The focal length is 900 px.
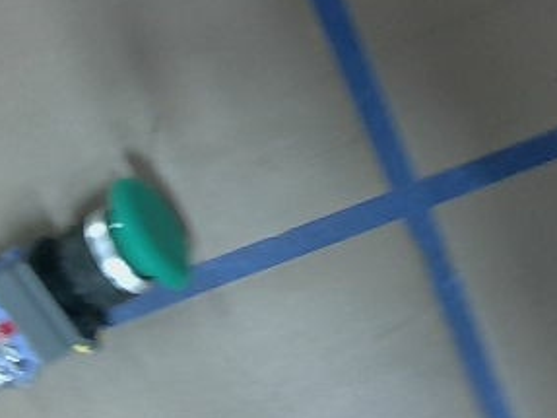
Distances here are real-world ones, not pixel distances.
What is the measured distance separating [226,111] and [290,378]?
96mm

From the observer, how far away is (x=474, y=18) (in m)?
0.287

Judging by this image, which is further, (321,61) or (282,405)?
(282,405)

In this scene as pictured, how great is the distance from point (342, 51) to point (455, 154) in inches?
2.00

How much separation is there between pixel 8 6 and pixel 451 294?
0.175 metres

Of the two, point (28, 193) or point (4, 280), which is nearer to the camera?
point (4, 280)

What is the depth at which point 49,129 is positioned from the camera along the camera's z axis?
29.2 cm

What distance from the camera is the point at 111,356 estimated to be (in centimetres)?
31.3

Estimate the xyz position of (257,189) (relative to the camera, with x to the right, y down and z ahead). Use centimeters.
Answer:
(-0.7, -0.7, 30.0)

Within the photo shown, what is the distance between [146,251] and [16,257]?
43 millimetres

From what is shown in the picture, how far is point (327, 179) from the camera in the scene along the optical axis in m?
0.299

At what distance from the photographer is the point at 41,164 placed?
0.968 feet

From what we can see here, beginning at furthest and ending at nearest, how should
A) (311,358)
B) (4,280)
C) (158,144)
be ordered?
(311,358)
(158,144)
(4,280)

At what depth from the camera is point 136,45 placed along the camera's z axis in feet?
0.939

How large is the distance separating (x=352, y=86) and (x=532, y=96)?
0.059 meters

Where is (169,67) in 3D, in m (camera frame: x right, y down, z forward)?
(-0.035, -0.046, 0.288)

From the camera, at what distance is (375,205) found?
30.2 cm

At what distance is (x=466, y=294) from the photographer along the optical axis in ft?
1.021

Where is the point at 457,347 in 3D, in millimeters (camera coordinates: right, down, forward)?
(61, 47, 316)

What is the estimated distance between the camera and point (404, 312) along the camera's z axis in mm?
312

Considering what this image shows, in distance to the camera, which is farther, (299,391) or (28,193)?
(299,391)

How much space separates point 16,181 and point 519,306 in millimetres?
175

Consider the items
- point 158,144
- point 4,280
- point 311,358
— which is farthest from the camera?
point 311,358
